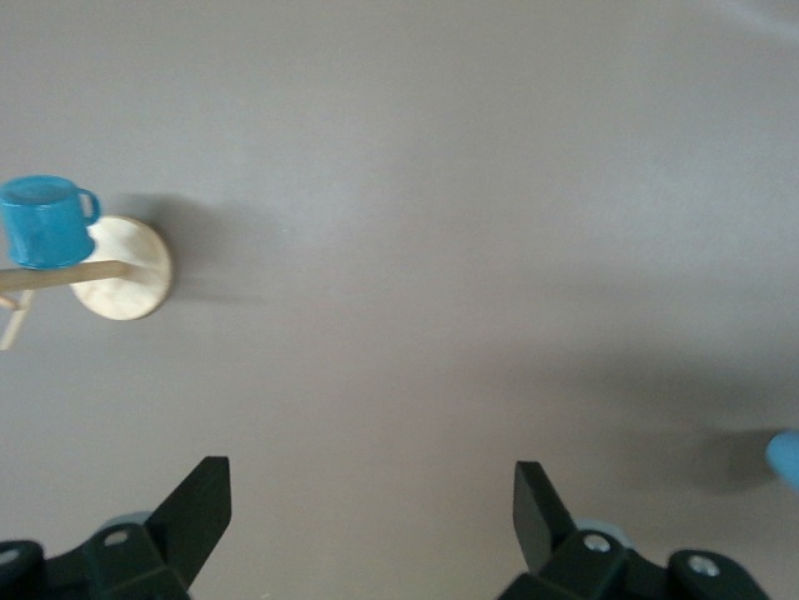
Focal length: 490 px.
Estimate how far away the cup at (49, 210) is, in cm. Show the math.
Physical size ≈ 9.0 cm
Edge pixels: (49, 175), (49, 268)
Size in the image = 268 - 175 = 93 px
Depth = focal length * physical size / size in the image = 490 * 9.0 / 93 = 47.4 cm
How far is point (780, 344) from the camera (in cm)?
57.6
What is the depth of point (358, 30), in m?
0.555
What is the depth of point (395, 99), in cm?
56.3
